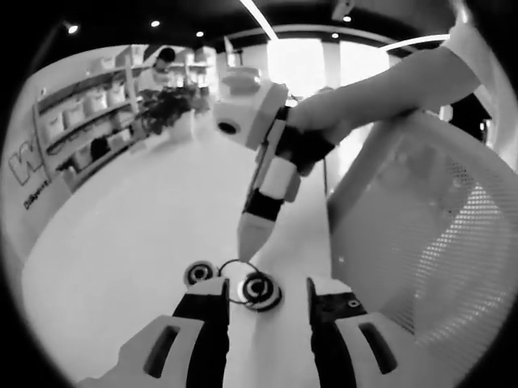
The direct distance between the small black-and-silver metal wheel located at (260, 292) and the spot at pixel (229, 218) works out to 5.5 inches.
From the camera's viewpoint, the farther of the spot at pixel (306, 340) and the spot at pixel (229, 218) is the spot at pixel (229, 218).
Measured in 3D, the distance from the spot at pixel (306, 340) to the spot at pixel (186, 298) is 4.8 inches.
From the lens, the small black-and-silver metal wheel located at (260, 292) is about 5.8 inches away.
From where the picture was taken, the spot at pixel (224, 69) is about 147.9 inches away.
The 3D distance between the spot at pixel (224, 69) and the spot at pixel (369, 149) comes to 205.2 inches.
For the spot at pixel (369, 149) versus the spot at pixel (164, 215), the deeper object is the spot at pixel (164, 215).
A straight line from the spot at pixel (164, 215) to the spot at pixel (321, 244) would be 10.8 inches long.
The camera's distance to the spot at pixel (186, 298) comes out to 2.9 inches.
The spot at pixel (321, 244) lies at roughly 8.2 inches from the camera.
